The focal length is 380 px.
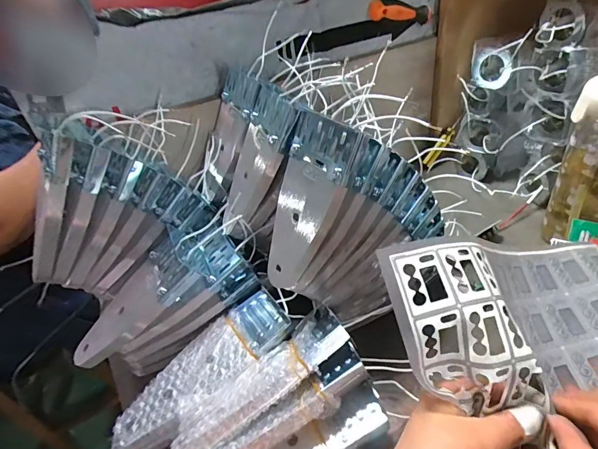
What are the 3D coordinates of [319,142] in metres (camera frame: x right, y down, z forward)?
(0.018, -0.068, 0.318)

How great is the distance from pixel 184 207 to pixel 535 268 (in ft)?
1.168

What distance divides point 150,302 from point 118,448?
0.407 ft

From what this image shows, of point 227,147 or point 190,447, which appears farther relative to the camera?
point 227,147

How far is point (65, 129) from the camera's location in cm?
36.7

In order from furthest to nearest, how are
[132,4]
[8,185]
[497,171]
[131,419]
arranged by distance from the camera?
[8,185], [497,171], [132,4], [131,419]

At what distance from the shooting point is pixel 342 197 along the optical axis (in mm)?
305

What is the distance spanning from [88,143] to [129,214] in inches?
2.95

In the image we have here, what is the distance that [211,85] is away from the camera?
46.2cm

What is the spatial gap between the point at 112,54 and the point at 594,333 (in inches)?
20.37

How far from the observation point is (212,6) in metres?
0.403

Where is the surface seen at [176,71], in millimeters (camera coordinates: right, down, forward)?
(-133, -170, 438)

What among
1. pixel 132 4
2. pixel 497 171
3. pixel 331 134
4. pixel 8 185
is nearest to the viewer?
pixel 331 134

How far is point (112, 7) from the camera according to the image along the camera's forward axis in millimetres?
397

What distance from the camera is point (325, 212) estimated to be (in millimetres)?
306

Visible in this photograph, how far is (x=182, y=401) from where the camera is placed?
0.351m

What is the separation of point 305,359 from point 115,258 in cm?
22.8

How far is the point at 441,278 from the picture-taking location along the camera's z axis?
0.245 meters

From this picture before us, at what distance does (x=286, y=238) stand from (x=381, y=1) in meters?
0.351

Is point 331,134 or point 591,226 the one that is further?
point 591,226

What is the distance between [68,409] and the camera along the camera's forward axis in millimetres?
1317

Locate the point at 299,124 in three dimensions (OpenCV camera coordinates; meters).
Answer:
(0.002, -0.088, 0.335)
